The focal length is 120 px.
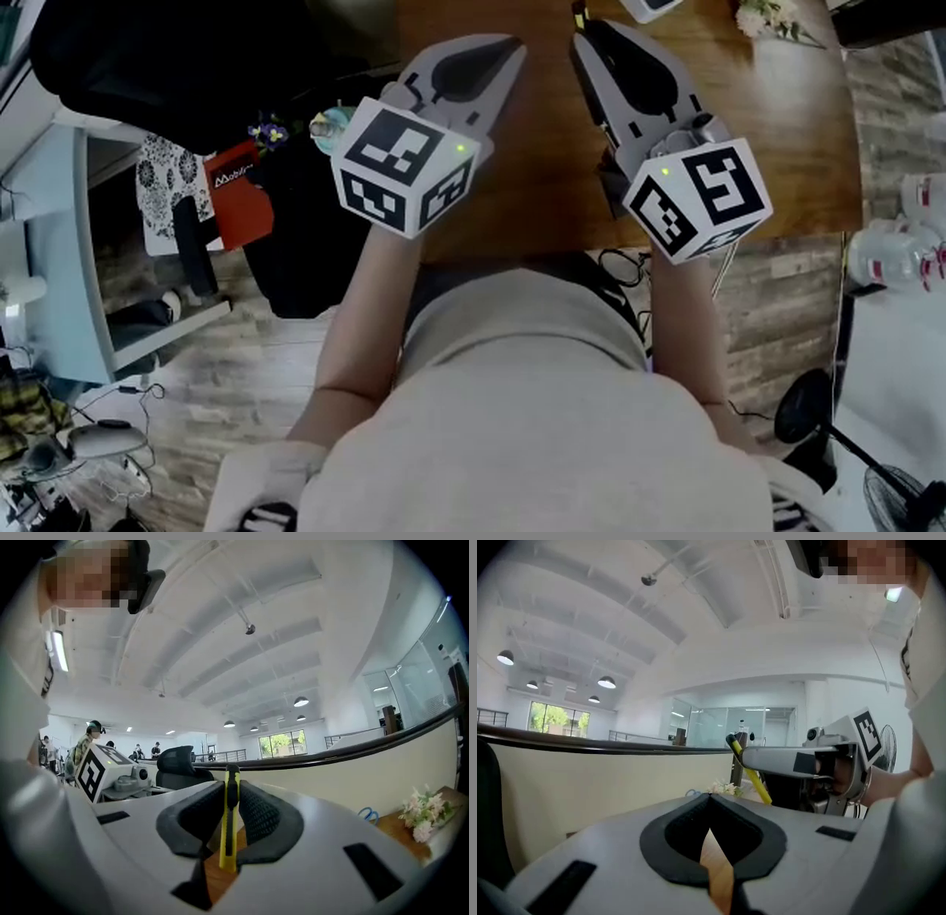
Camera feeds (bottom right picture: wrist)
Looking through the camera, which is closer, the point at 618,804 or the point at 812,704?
the point at 618,804

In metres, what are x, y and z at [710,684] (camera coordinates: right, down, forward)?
(-0.022, -0.846, 2.319)

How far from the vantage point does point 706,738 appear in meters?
4.298

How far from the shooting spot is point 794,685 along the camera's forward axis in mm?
3030

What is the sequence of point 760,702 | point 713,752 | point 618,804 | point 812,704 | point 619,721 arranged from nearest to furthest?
point 618,804
point 713,752
point 812,704
point 760,702
point 619,721

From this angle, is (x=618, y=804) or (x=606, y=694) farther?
(x=606, y=694)

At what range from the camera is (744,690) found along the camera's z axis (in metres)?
3.730

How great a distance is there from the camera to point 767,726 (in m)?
4.113

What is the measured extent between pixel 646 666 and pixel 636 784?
462.1 centimetres

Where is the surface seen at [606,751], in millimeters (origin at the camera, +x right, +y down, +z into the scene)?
(-337, 72, 308)

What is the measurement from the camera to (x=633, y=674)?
4.201 m

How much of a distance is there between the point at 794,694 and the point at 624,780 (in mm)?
3930

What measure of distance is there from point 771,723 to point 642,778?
4.388 m

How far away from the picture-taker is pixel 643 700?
386.6 centimetres

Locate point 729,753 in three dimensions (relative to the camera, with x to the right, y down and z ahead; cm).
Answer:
(17.4, 25.0, 113.5)

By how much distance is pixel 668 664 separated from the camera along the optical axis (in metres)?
3.145

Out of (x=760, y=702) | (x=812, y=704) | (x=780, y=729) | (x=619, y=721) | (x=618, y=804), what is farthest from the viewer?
(x=619, y=721)

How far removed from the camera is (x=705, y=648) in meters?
2.524

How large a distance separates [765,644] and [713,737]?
3.102 m

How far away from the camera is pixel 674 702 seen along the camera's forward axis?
3.871 meters

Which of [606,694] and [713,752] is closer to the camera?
[713,752]

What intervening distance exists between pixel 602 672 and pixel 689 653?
142.51 inches

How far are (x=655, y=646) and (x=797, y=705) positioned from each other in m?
4.376
